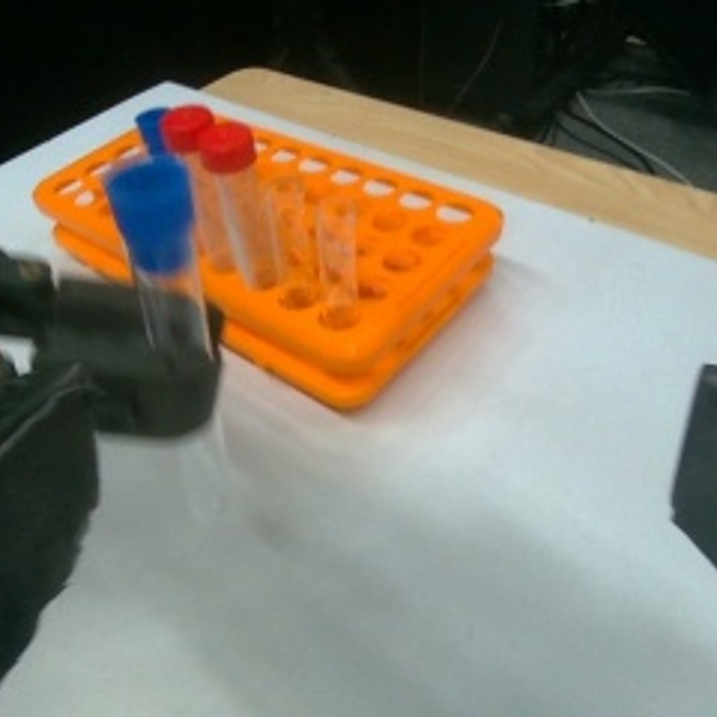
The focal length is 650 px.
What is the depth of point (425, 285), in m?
0.280
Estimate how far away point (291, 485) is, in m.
0.271
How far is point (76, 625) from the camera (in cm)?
23.8
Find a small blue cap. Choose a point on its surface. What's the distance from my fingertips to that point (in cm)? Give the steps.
Where the fingertips would meet: pixel (369, 395), depth ≈ 11.2 cm
Small blue cap: pixel (150, 195), depth ≈ 11.6 cm
Ahead = object depth - fingertip depth = 11.6 - 11.2 = 0.4 cm
Right of the fingertips ≈ -3.9 cm
Down from the fingertips ≈ -3.6 cm
Distance = √(ahead² + right² + down²) = √(0.4² + (-3.9)² + (-3.6)²) = 5.3 cm
